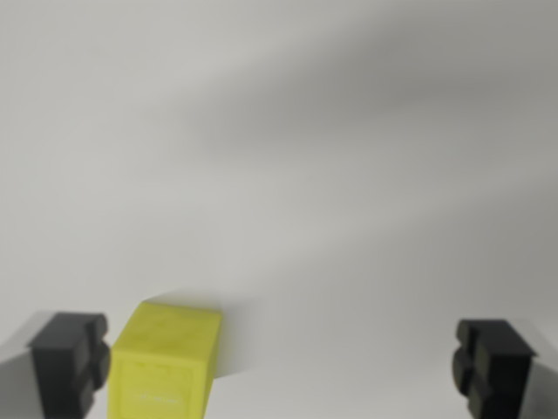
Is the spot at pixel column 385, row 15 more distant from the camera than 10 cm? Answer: Yes
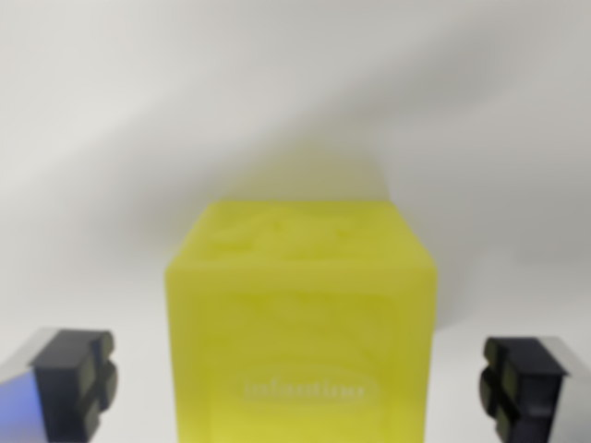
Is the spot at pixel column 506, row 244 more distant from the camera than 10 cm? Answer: Yes
